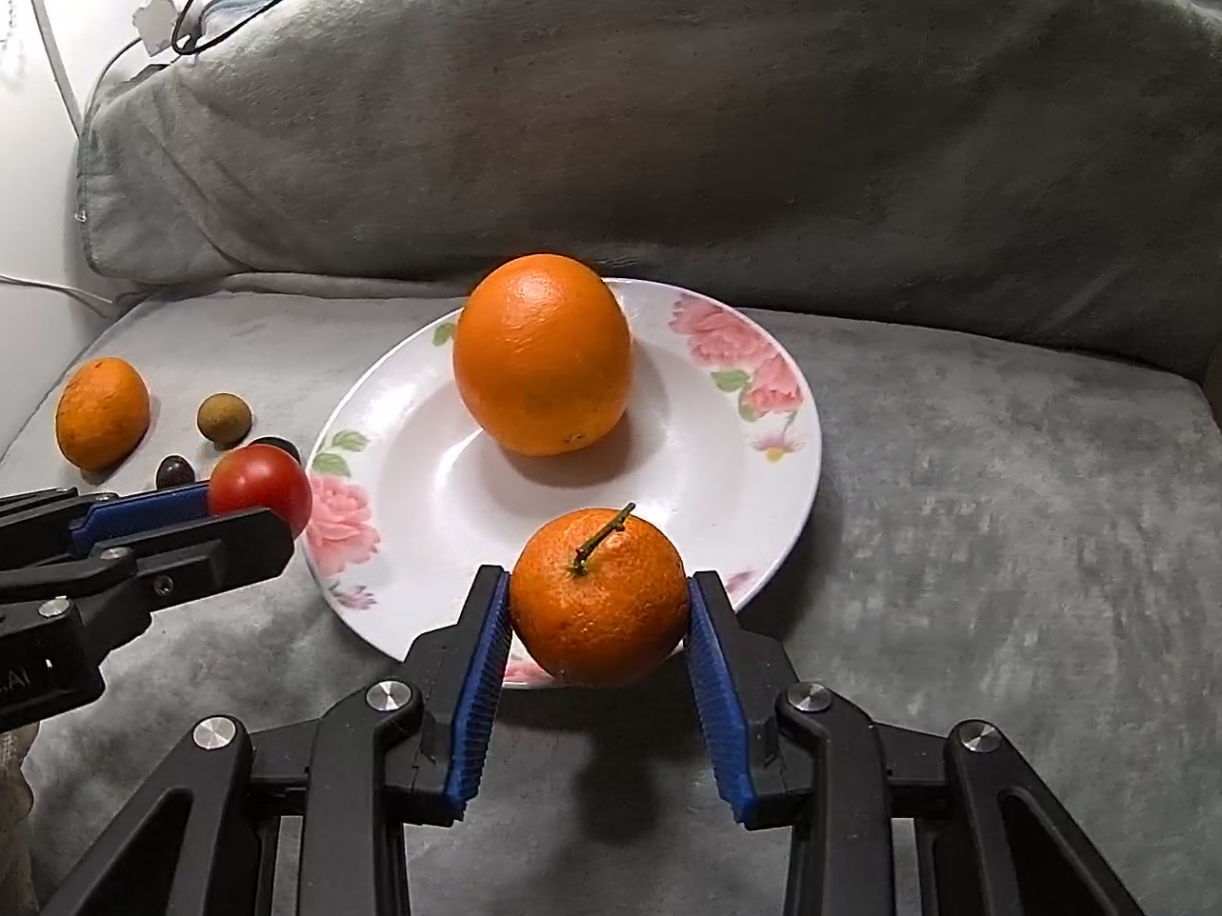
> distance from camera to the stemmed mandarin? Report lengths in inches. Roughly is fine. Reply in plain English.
4 in from the camera.
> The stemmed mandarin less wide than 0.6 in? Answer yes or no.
No.
